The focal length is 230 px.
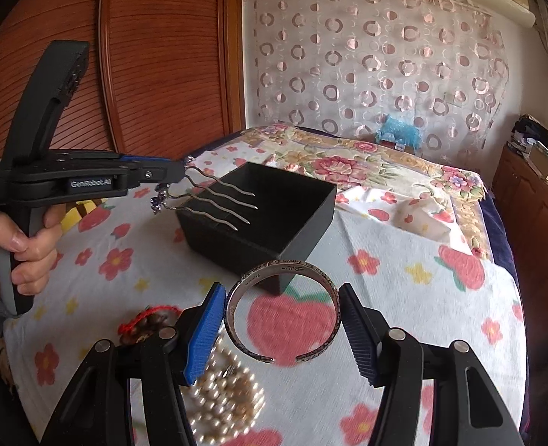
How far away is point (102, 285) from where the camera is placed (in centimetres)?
21.7

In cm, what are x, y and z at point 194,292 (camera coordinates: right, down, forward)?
(-7.9, 6.8, 21.4)

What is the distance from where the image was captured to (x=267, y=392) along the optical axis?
13.9cm

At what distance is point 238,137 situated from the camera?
123.2cm

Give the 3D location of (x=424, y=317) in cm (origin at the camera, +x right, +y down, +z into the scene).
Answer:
(14.3, 9.0, 17.4)

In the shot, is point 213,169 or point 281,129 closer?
point 213,169

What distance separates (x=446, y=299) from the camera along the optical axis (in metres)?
0.18

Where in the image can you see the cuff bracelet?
(281, 278)

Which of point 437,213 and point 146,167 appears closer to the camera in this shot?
point 146,167

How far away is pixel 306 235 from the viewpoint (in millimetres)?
212

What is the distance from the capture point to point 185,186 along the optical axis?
0.38 m

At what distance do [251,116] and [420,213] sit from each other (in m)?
2.06

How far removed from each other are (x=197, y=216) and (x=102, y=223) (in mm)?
211

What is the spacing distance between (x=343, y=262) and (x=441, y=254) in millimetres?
134

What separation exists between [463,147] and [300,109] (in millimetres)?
1506

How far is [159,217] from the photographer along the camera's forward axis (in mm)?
316

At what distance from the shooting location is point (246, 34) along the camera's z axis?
169.7 centimetres

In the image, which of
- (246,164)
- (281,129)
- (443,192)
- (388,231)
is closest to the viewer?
(388,231)
